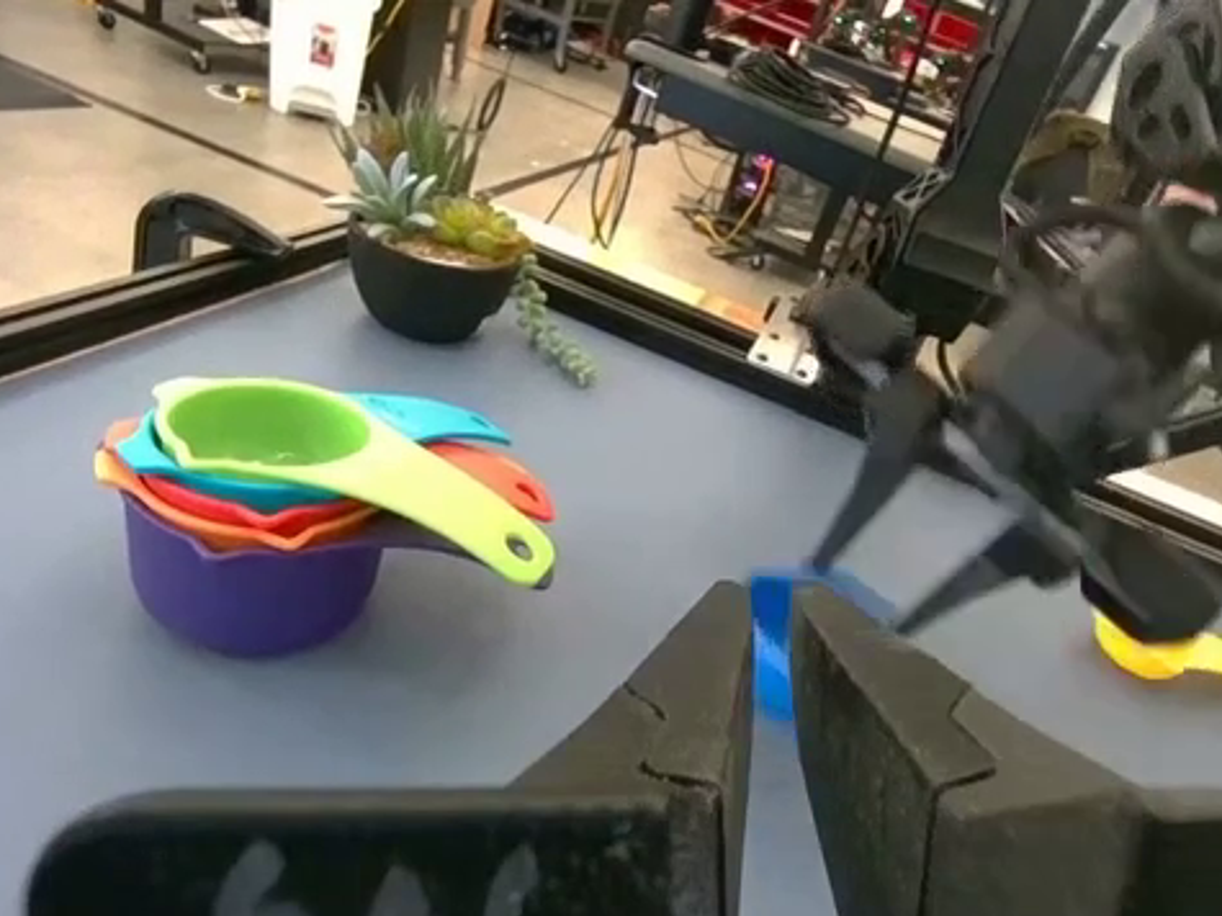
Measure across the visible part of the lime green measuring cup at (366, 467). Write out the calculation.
Actual span ≈ 12.6 cm
Edge pixels: (155, 394), (539, 527)
Span in pixels = √((539 - 155)² + (527 - 394)²) = 406 px
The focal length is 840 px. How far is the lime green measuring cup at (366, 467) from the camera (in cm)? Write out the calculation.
Distance from the camera = focal length × actual span / span in pixels = 840 × 12.6 / 406 = 26.1 cm
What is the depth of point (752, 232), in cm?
376.5
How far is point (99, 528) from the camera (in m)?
0.305
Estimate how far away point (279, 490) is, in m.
0.249
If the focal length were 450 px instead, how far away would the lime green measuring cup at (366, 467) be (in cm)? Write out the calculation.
Distance from the camera = focal length × actual span / span in pixels = 450 × 12.6 / 406 = 14.0 cm
